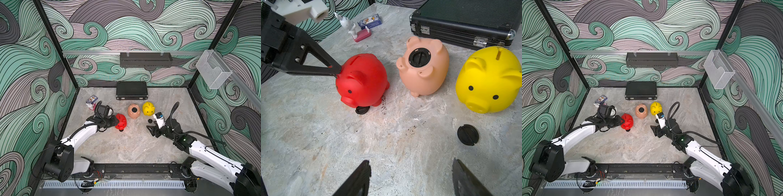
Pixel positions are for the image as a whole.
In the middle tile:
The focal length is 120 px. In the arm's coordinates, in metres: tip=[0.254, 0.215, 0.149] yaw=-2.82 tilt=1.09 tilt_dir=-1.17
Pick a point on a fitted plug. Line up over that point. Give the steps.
Fitted plug: pixel (419, 57)
Going straight down, the gripper lands at: (421, 179)
Gap right in the picture ≈ 0.013 m
Gap up in the picture ≈ 0.184 m
Picture right, in the arm's axes = (cos(yaw), sin(yaw)) = (cos(-2.82), sin(-2.82)) = (-0.949, -0.316)
Picture up, in the arm's axes = (-sin(yaw), cos(yaw)) = (0.316, -0.949)
Move = gap right * picture right + gap up * picture up = 0.013 * (-0.949, -0.316) + 0.184 * (0.316, -0.949) = (0.046, -0.179) m
Target = tip + move = (0.254, 0.215) + (0.046, -0.179) = (0.300, 0.036) m
Distance to move = sqrt(0.046^2 + (-0.179)^2) = 0.185 m
Lined up already (within 0.02 m)? 0.185 >= 0.02, so no
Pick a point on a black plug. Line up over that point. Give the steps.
Black plug: pixel (362, 110)
Going straight down, the gripper lands at: (421, 179)
Gap right in the picture ≈ -0.143 m
Gap up in the picture ≈ 0.138 m
Picture right, in the arm's axes = (cos(yaw), sin(yaw)) = (cos(-2.82), sin(-2.82)) = (-0.949, -0.316)
Picture up, in the arm's axes = (-sin(yaw), cos(yaw)) = (0.316, -0.949)
Move = gap right * picture right + gap up * picture up = -0.143 * (-0.949, -0.316) + 0.138 * (0.316, -0.949) = (0.179, -0.086) m
Target = tip + move = (0.254, 0.215) + (0.179, -0.086) = (0.433, 0.129) m
Distance to move = sqrt(0.179^2 + (-0.086)^2) = 0.199 m
Lined up already (within 0.02 m)? 0.199 >= 0.02, so no
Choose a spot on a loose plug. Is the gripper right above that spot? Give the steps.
Loose plug: pixel (467, 135)
Going straight down, the gripper lands at: (421, 179)
Gap right in the picture ≈ 0.093 m
Gap up in the picture ≈ 0.068 m
Picture right, in the arm's axes = (cos(yaw), sin(yaw)) = (cos(-2.82), sin(-2.82)) = (-0.949, -0.316)
Picture up, in the arm's axes = (-sin(yaw), cos(yaw)) = (0.316, -0.949)
Move = gap right * picture right + gap up * picture up = 0.093 * (-0.949, -0.316) + 0.068 * (0.316, -0.949) = (-0.067, -0.094) m
Target = tip + move = (0.254, 0.215) + (-0.067, -0.094) = (0.187, 0.121) m
Distance to move = sqrt((-0.067)^2 + (-0.094)^2) = 0.115 m
Lined up (within 0.02 m)? 0.115 >= 0.02, so no
